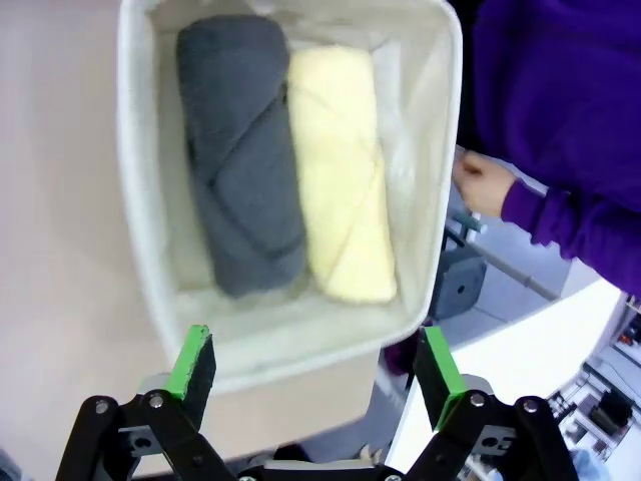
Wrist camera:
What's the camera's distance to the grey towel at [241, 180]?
About 0.245 m.
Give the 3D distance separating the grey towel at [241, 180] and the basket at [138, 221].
About 0.084 m.
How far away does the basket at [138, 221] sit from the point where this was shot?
About 0.183 m.
